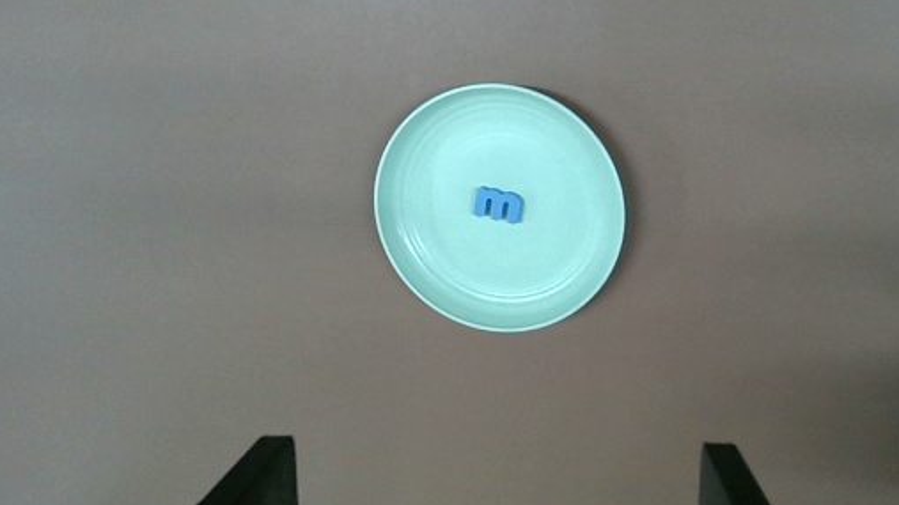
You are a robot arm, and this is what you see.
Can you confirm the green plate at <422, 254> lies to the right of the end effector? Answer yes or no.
No
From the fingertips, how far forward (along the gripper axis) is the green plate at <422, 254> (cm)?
40.9 cm
